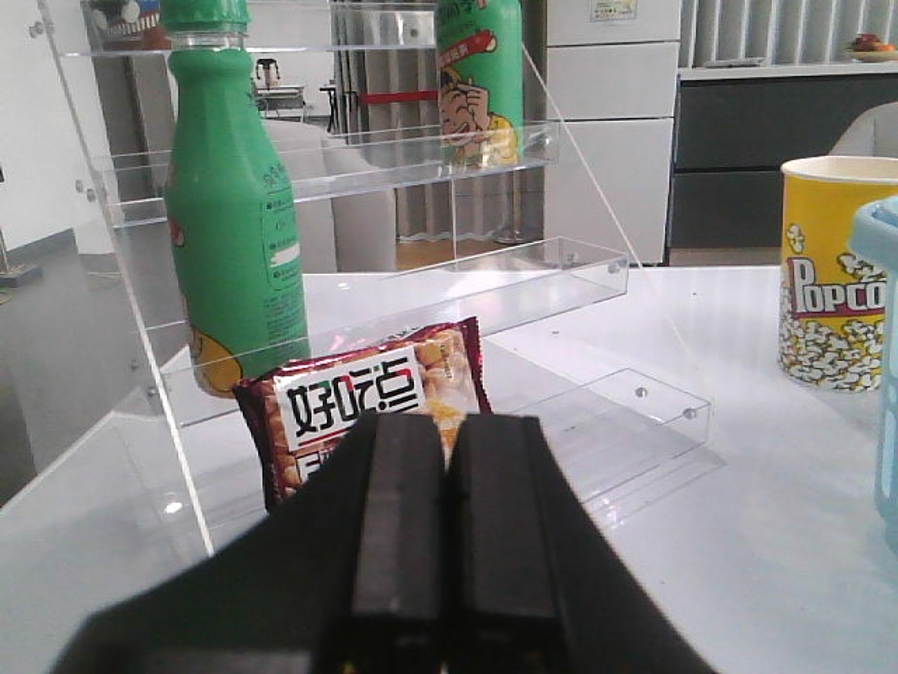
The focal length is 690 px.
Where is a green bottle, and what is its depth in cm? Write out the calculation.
Pixel: (232, 226)
Edge pixels: (166, 202), (291, 183)
Apparent size = √((291 - 166)² + (202 - 183)²) = 126 px
Real size ≈ 6.2 cm
Depth = focal length × real size / apparent size = 690 × 6.2 / 126 = 34.0 cm
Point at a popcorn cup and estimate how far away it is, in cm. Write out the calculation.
Pixel: (835, 274)
Edge pixels: (836, 389), (840, 156)
Apparent size = √((840 - 836)² + (389 - 156)²) = 233 px
Real size ≈ 19.6 cm
Depth = focal length × real size / apparent size = 690 × 19.6 / 233 = 58.0 cm
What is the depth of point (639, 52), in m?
3.01
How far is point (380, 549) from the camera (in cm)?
7.9
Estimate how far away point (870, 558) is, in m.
0.38
